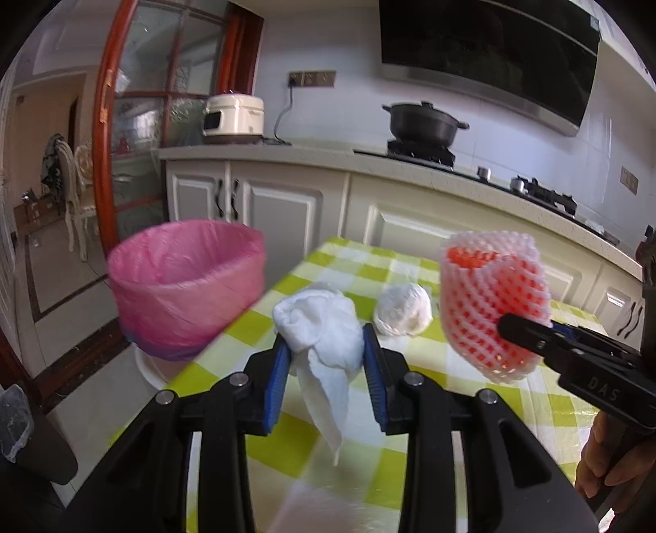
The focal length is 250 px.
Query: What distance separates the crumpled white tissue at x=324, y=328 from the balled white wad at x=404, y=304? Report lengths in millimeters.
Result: Somewhere around 201 millimeters.
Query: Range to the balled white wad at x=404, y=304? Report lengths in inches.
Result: Looks like 11.2 inches.
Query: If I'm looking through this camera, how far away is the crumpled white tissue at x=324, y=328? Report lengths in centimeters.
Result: Roughly 10.5 centimeters from the viewpoint.
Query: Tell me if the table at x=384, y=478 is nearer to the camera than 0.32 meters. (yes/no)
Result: Yes
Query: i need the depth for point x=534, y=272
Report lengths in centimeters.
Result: Point x=534, y=272 sits about 12.4 centimeters away.
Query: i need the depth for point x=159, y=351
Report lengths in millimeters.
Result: Around 254 millimeters.
